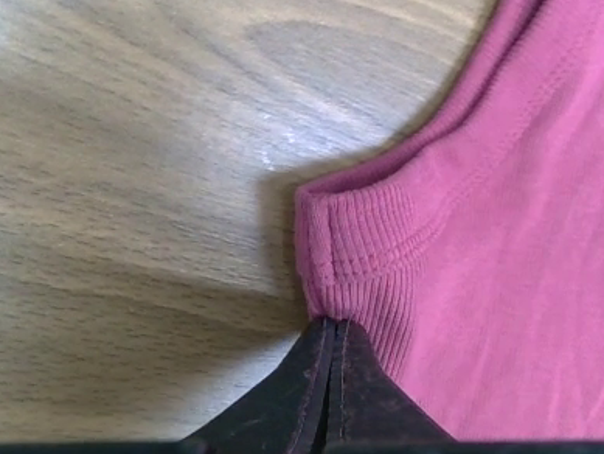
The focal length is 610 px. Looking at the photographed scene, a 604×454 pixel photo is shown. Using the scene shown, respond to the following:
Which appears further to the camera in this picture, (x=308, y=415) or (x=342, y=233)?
(x=342, y=233)

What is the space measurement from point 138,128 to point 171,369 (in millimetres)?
56

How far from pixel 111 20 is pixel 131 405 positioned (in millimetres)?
84

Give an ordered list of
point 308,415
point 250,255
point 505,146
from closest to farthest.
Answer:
1. point 308,415
2. point 250,255
3. point 505,146

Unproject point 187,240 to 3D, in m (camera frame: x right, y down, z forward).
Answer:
(-0.026, 0.003, 0.141)

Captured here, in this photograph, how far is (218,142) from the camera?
0.458 ft

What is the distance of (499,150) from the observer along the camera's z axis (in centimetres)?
16.8

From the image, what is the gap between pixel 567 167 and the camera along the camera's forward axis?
7.11 inches

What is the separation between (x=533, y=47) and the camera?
0.534ft

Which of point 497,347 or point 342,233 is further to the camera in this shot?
point 497,347

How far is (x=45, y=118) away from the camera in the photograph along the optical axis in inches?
4.99

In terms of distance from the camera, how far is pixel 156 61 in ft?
0.43

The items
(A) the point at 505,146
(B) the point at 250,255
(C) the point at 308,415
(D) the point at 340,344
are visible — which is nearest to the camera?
(C) the point at 308,415

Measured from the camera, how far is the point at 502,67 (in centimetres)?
16.1

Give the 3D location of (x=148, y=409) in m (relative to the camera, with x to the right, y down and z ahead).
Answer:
(-0.036, 0.043, 0.145)

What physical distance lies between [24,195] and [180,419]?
63mm

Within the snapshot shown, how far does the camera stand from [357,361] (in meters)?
0.11

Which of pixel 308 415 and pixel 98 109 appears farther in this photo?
pixel 98 109

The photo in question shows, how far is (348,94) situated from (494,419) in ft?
0.38

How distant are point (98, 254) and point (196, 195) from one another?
2.4 cm

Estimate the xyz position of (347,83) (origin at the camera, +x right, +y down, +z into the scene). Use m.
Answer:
(0.011, -0.034, 0.148)

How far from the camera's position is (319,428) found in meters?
0.08

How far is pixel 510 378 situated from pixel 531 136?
0.255ft
